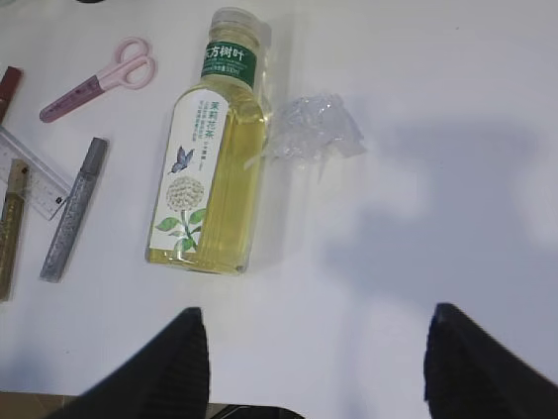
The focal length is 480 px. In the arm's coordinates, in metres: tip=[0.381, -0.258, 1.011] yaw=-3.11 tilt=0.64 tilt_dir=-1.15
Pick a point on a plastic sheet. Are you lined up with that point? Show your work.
Plastic sheet: pixel (312, 127)
Where the gripper would land if lowered vertically: (396, 301)
Offset right in the picture ≈ -0.053 m
Offset up in the picture ≈ 0.124 m
Picture right, in the arm's axes = (cos(yaw), sin(yaw)) = (cos(-3.11), sin(-3.11)) = (-1.000, -0.032)
Picture up, in the arm's axes = (-sin(yaw), cos(yaw)) = (0.032, -1.000)
Move = offset right × picture right + offset up × picture up = -0.053 × (-1.000, -0.032) + 0.124 × (0.032, -1.000) = (0.057, -0.122) m
Goal = tip + move = (0.381, -0.258) + (0.057, -0.122) = (0.438, -0.380) m
Length of the move = √(0.057² + (-0.122)²) = 0.135 m
Lined up (within 0.02 m)? 0.135 ≥ 0.02, so no
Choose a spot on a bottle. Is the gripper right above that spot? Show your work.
Bottle: pixel (208, 166)
Where the gripper would land if lowered vertically: (396, 301)
Offset right in the picture ≈ -0.121 m
Offset up in the picture ≈ 0.094 m
Picture right, in the arm's axes = (cos(yaw), sin(yaw)) = (cos(-3.11), sin(-3.11)) = (-1.000, -0.032)
Picture up, in the arm's axes = (-sin(yaw), cos(yaw)) = (0.032, -1.000)
Move = offset right × picture right + offset up × picture up = -0.121 × (-1.000, -0.032) + 0.094 × (0.032, -1.000) = (0.124, -0.090) m
Goal = tip + move = (0.381, -0.258) + (0.124, -0.090) = (0.505, -0.348) m
Length of the move = √(0.124² + (-0.090)²) = 0.153 m
Lined up (within 0.02 m)? 0.153 ≥ 0.02, so no
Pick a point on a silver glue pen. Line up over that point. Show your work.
Silver glue pen: pixel (74, 206)
Where the gripper would land if lowered vertically: (396, 301)
Offset right in the picture ≈ -0.274 m
Offset up in the picture ≈ 0.085 m
Picture right, in the arm's axes = (cos(yaw), sin(yaw)) = (cos(-3.11), sin(-3.11)) = (-1.000, -0.032)
Picture up, in the arm's axes = (-sin(yaw), cos(yaw)) = (0.032, -1.000)
Move = offset right × picture right + offset up × picture up = -0.274 × (-1.000, -0.032) + 0.085 × (0.032, -1.000) = (0.277, -0.076) m
Goal = tip + move = (0.381, -0.258) + (0.277, -0.076) = (0.658, -0.334) m
Length of the move = √(0.277² + (-0.076)²) = 0.287 m
Lined up before moving (within 0.02 m)? 0.287 ≥ 0.02, so no
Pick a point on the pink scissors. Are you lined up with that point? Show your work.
Pink scissors: pixel (99, 77)
Where the gripper would land if lowered vertically: (396, 301)
Offset right in the picture ≈ -0.267 m
Offset up in the picture ≈ 0.207 m
Picture right, in the arm's axes = (cos(yaw), sin(yaw)) = (cos(-3.11), sin(-3.11)) = (-1.000, -0.032)
Picture up, in the arm's axes = (-sin(yaw), cos(yaw)) = (0.032, -1.000)
Move = offset right × picture right + offset up × picture up = -0.267 × (-1.000, -0.032) + 0.207 × (0.032, -1.000) = (0.274, -0.198) m
Goal = tip + move = (0.381, -0.258) + (0.274, -0.198) = (0.655, -0.456) m
Length of the move = √(0.274² + (-0.198)²) = 0.338 m
Lined up (within 0.02 m)? 0.338 ≥ 0.02, so no
